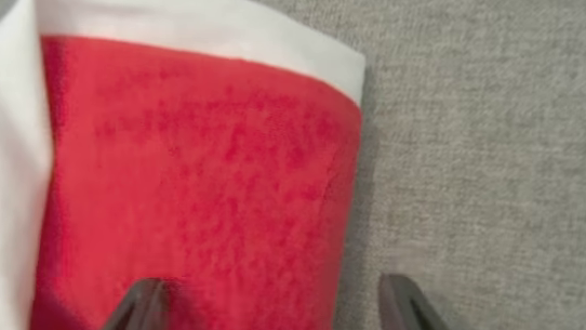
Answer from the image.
1. Say the depth of the red cloth at (x=197, y=155). Round it.
11 cm.
2. please estimate depth for the surface at (x=160, y=141)
Round it.
11 cm.
3. Tell me how far into the scene the surface at (x=45, y=167) sits, measured from the camera. Round it.
11 cm.
4. Guess how far the surface at (x=142, y=173) is from the lens. Round it.
11 cm.
